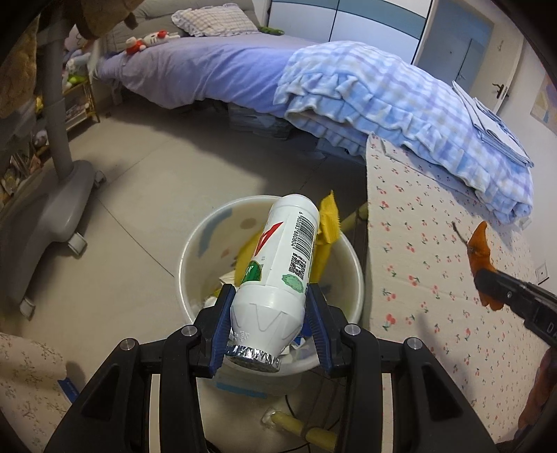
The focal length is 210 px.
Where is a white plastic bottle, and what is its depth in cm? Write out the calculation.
Position in the image: (279, 272)
Edges: (244, 276), (307, 286)
Apparent span = √((307 − 244)² + (286 − 276)²) = 64 px
True span ≈ 3.4 cm
Depth = focal length × true span ÷ apparent span = 210 × 3.4 ÷ 64 = 11.2 cm
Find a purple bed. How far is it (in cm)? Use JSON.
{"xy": [209, 69], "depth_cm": 53.3}
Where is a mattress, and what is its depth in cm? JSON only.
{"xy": [435, 278], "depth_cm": 21.8}
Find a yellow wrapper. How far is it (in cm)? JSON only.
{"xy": [325, 230], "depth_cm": 18.7}
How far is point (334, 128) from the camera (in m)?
0.470
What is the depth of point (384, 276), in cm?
20.9
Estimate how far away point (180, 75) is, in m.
0.591
